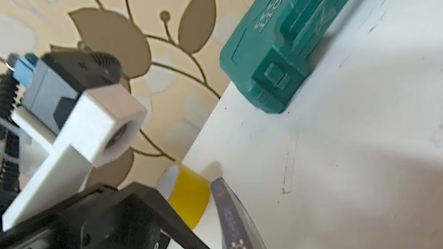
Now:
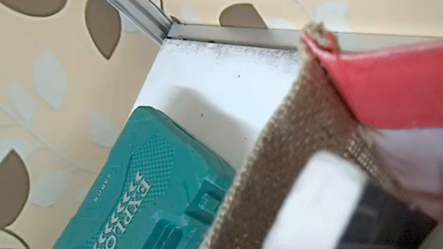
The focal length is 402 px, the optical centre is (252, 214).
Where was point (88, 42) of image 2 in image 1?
out of view
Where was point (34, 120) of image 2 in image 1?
out of view
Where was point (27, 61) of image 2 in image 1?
out of view
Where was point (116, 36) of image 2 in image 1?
out of view
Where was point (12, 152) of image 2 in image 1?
out of view
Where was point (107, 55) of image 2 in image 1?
out of view
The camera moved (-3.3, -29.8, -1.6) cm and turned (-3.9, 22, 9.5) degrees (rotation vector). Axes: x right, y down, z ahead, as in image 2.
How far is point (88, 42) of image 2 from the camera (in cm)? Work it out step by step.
Same point in image 1: out of view, so can't triangulate
Depth by eye ~ 63.8 cm
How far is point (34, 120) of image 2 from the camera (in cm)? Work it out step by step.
Same point in image 1: out of view, so can't triangulate
Depth by eye ~ 61.5 cm
